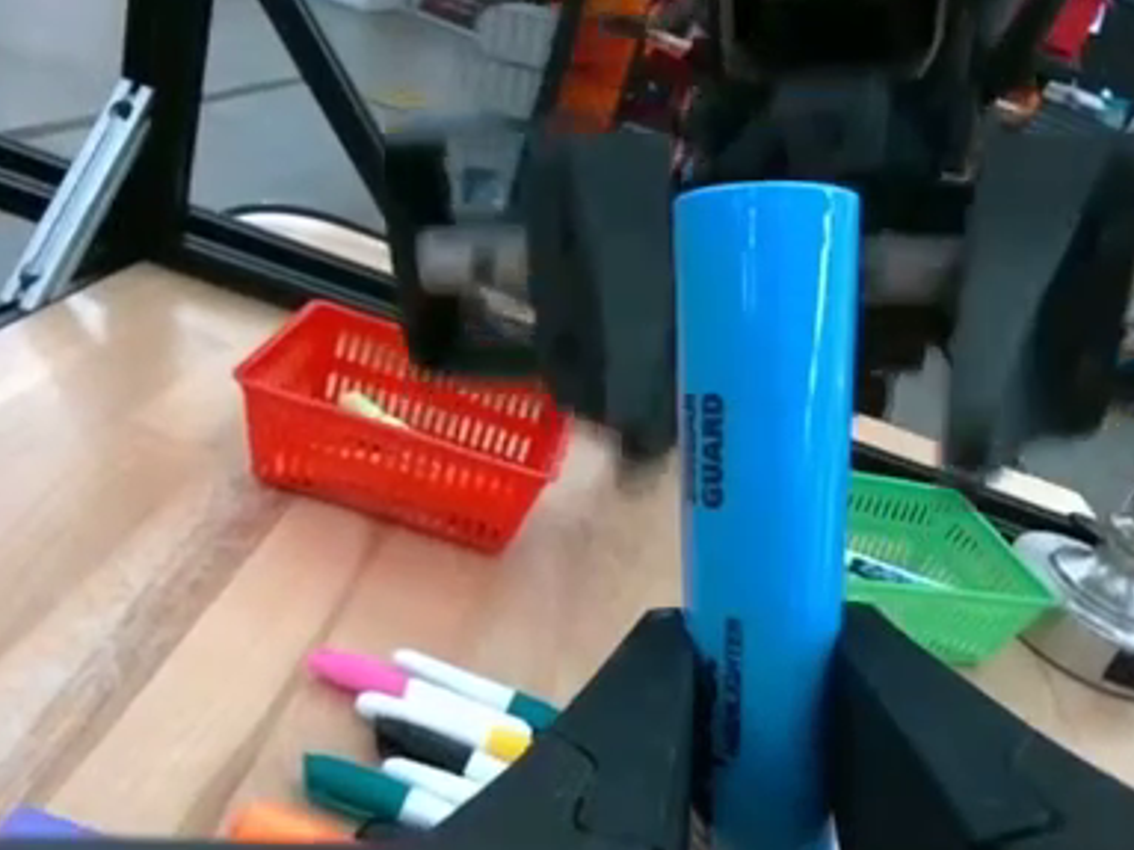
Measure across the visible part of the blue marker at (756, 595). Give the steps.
True size ≈ 1.5 cm
Edges: (685, 595), (842, 595)
Size in the image = 842 - 685 = 157 px
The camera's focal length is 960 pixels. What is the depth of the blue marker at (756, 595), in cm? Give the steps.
Distance = focal length × true size / size in the image = 960 × 1.5 / 157 = 9.2 cm
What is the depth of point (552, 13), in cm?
240.0
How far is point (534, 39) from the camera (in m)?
2.439
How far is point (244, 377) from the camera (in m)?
0.425
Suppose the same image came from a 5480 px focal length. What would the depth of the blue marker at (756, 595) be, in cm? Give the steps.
Distance = focal length × true size / size in the image = 5480 × 1.5 / 157 = 52.4 cm
